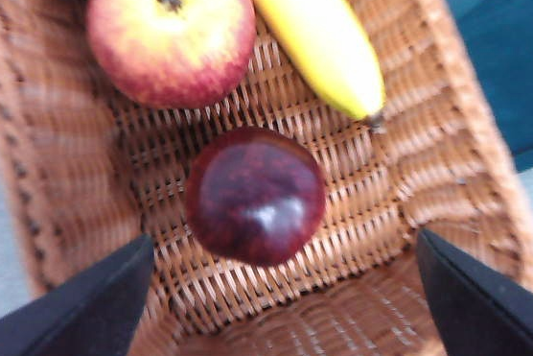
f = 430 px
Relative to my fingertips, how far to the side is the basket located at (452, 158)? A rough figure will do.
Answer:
right 8cm
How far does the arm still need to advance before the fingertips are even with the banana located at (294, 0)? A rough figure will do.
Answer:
approx. 11cm
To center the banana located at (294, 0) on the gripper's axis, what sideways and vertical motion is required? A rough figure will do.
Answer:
right 0cm; up 6cm
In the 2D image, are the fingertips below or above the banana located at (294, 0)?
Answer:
below
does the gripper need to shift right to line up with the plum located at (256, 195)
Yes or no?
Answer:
no
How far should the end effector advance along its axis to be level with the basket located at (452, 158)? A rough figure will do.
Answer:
approx. 8cm
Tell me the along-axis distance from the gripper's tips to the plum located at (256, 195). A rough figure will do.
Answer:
approx. 4cm
